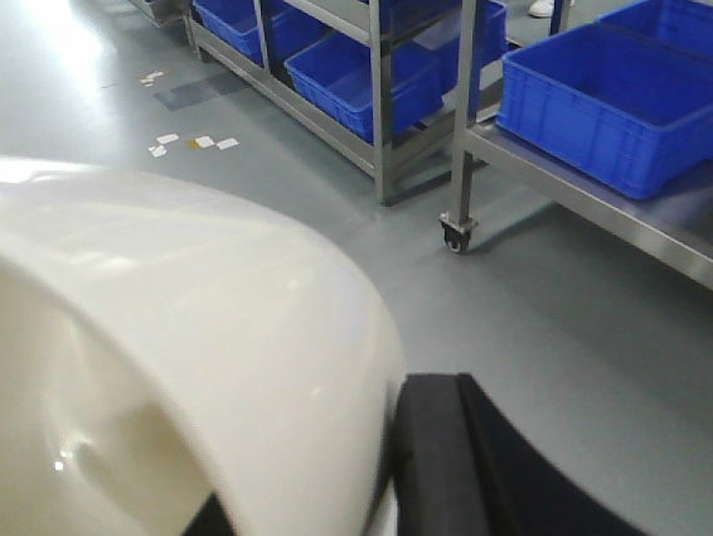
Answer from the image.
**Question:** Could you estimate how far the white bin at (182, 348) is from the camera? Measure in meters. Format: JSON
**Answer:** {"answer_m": 0.08}

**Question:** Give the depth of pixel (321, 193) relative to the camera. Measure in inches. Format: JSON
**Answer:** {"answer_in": 72}

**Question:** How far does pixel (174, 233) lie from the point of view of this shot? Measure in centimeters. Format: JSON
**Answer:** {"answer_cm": 10}

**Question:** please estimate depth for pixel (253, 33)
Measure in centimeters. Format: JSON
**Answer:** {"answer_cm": 206}

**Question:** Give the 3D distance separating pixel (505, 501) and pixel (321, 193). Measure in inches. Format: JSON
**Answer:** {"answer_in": 70}

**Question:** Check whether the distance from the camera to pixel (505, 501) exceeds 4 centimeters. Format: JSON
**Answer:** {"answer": true}

